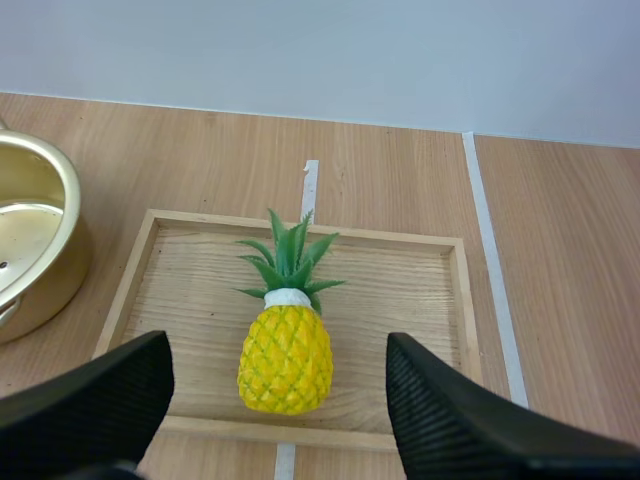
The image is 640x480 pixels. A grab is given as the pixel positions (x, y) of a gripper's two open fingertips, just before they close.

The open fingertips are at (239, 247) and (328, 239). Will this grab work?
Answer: No

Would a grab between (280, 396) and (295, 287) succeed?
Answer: No

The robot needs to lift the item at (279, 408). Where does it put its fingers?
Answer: [[238, 318], [335, 312]]

